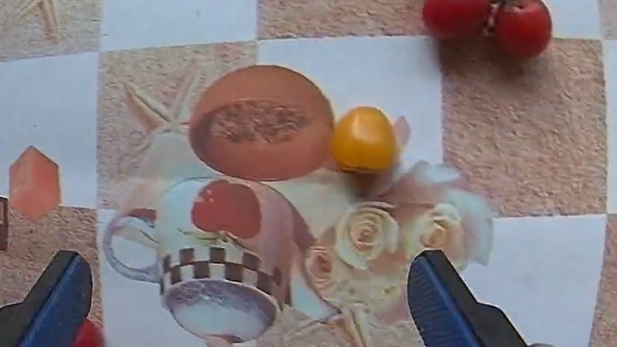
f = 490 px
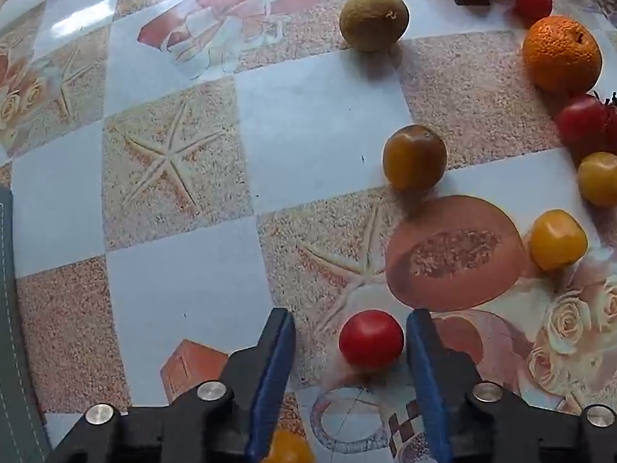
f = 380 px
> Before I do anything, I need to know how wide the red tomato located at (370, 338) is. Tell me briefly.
roughly 2.1 cm
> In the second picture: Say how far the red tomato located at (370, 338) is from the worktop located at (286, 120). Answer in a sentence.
That's roughly 8.6 cm.
